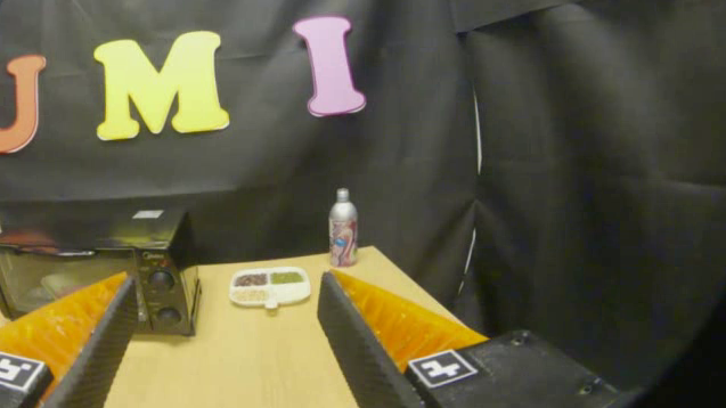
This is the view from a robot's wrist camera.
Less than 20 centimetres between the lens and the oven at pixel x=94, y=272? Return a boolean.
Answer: false
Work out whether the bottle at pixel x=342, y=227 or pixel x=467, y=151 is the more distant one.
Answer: Pixel x=467, y=151 is further.
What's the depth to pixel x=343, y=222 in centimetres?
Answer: I'd estimate 80.1 centimetres.
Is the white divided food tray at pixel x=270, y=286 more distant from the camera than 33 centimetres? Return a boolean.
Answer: true
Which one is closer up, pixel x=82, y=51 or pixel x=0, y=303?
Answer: Pixel x=0, y=303 is the nearer one.
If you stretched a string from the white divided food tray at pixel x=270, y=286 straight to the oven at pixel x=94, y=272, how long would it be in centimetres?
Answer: It comes to 36.4 centimetres.
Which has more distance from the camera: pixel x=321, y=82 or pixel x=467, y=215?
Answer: Farther: pixel x=467, y=215
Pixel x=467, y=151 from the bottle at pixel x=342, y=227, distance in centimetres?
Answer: Approximately 50.1 centimetres.
